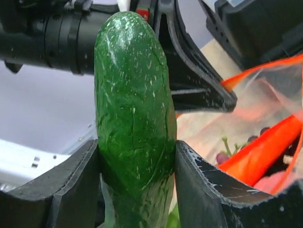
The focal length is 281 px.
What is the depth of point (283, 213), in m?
0.038
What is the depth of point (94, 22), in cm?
20.5
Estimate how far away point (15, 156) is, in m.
0.405
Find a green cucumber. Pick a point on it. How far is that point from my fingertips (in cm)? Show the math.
Where the fingertips would meet: pixel (137, 145), depth ≈ 14.6 cm
Green cucumber: pixel (134, 112), depth ≈ 11.6 cm
Ahead = object depth - fingertip depth = 11.6 - 14.6 = -3.0 cm
Right of the fingertips ≈ -0.1 cm
Down from the fingertips ≈ -2.1 cm
Distance = √(ahead² + right² + down²) = √((-3.0)² + (-0.1)² + (-2.1)²) = 3.7 cm
